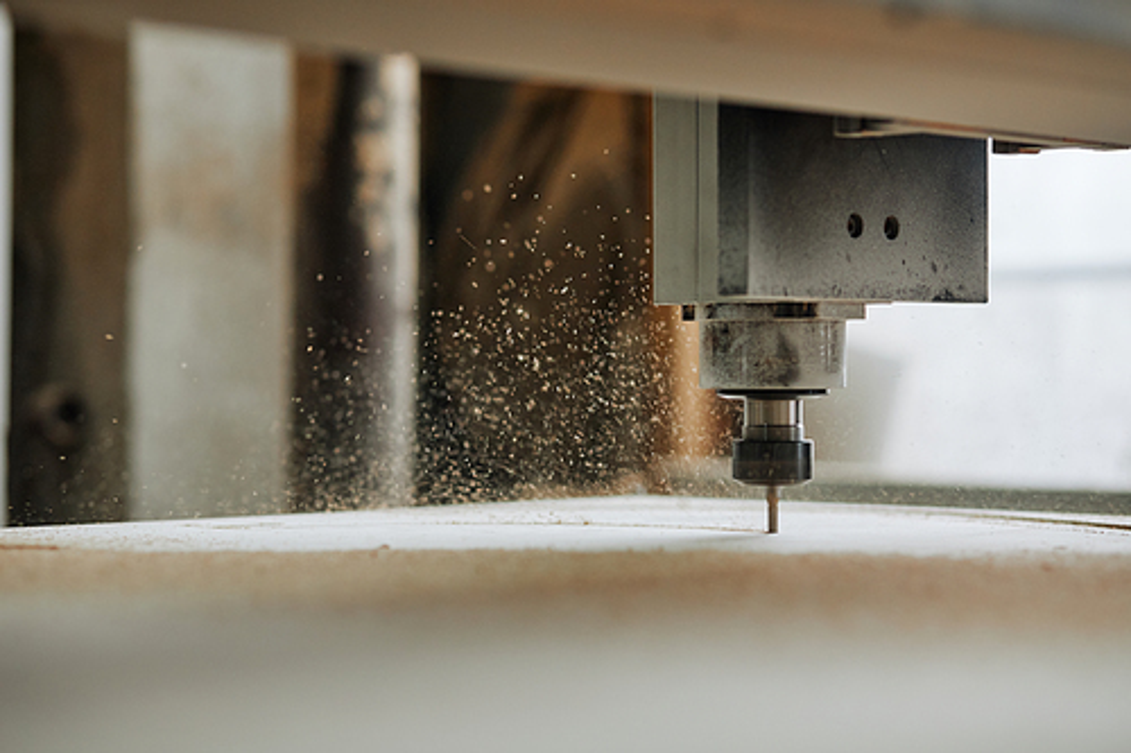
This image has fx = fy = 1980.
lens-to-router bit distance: 39.0 inches
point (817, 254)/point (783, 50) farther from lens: Point (817, 254)
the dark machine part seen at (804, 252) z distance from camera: 36.5 inches
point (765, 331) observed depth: 38.1 inches
